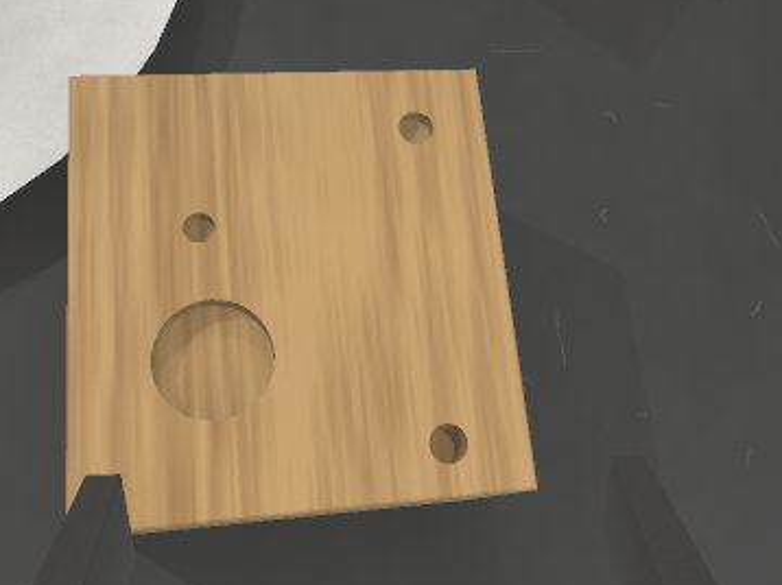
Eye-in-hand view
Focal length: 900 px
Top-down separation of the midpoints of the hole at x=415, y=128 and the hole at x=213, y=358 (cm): 7
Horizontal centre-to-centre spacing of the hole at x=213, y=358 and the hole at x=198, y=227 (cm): 3
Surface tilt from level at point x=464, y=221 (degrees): 0
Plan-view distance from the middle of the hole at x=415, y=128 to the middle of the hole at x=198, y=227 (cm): 5
